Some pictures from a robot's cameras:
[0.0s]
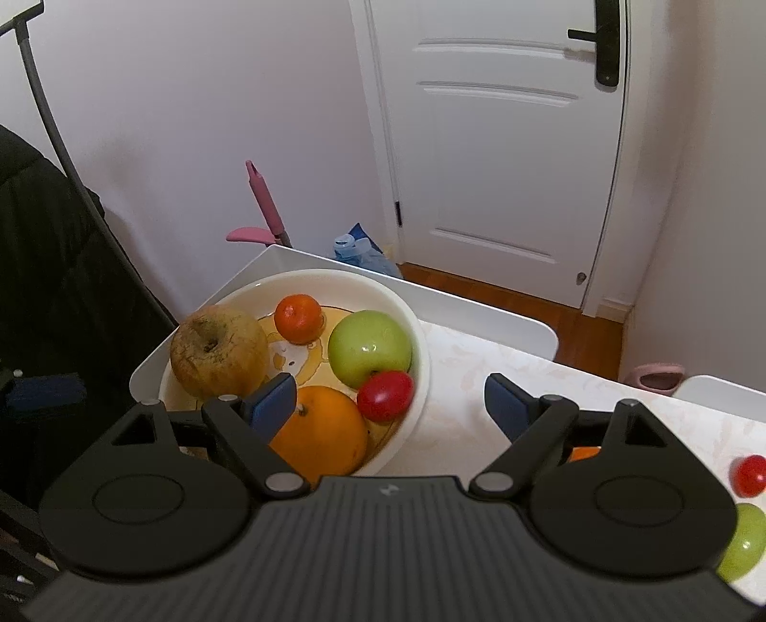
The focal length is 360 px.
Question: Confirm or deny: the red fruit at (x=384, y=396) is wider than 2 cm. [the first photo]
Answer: yes

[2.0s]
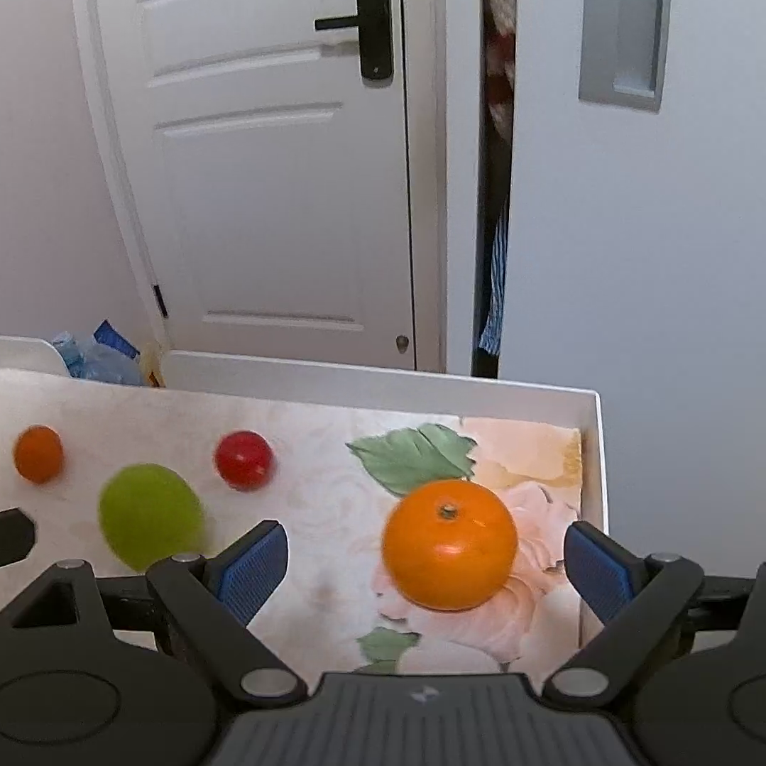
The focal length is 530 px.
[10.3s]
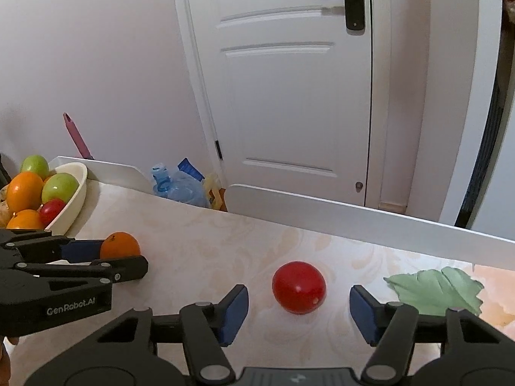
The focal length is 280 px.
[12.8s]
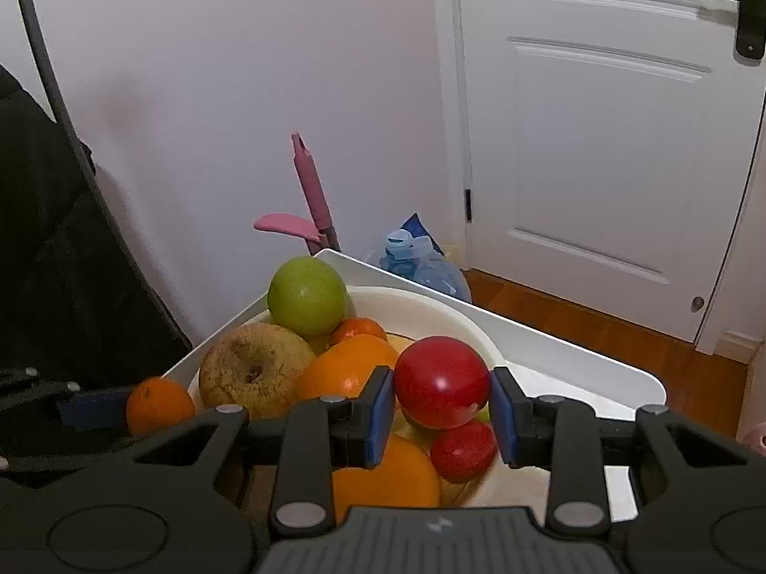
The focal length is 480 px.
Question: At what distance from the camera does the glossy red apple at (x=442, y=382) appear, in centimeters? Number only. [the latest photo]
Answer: 13.0

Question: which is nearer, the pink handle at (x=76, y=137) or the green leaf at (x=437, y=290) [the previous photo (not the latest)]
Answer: green leaf

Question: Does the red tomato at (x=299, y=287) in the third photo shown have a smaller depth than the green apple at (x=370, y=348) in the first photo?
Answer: yes

